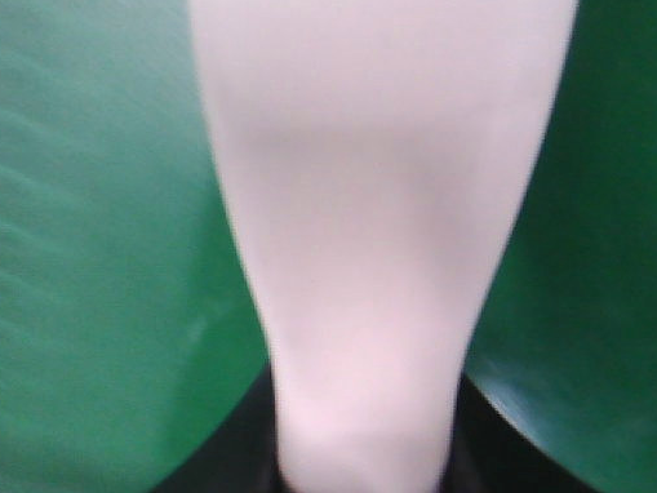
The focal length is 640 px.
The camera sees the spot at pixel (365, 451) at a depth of nine centimetres.
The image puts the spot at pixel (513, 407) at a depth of twenty-four centimetres.
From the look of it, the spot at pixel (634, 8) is nineteen centimetres from the camera.
